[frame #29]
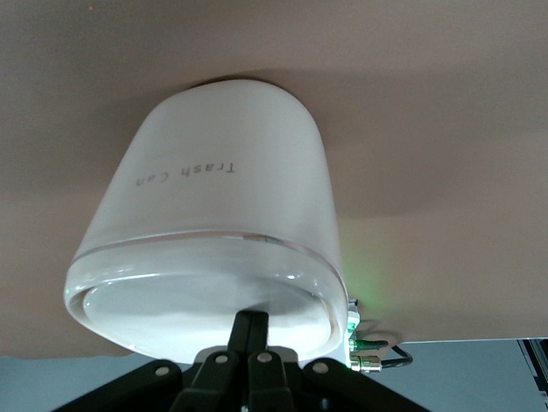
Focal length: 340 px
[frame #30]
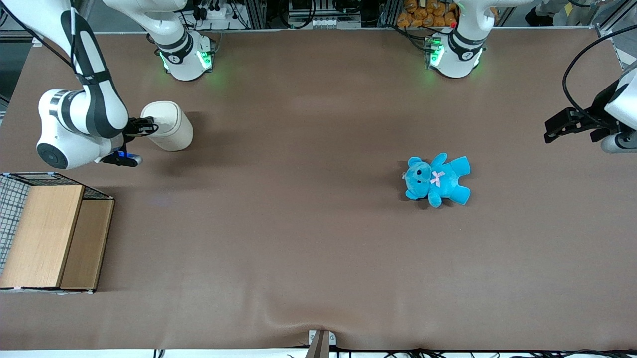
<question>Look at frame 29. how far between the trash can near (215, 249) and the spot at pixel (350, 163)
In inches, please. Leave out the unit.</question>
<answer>6.6</answer>
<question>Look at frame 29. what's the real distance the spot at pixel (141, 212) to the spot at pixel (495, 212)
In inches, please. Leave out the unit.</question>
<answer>12.2</answer>
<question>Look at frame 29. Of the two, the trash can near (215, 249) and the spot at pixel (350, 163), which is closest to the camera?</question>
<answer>trash can near (215, 249)</answer>
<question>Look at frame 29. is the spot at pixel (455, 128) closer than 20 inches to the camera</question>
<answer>Yep.</answer>
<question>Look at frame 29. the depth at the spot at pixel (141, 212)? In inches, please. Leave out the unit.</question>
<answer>5.7</answer>
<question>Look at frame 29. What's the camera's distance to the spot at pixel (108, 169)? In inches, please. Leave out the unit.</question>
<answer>10.9</answer>
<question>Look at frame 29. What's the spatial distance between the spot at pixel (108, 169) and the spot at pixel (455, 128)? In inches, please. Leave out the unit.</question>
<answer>10.6</answer>
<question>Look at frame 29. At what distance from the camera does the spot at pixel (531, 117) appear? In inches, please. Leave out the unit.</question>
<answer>9.0</answer>
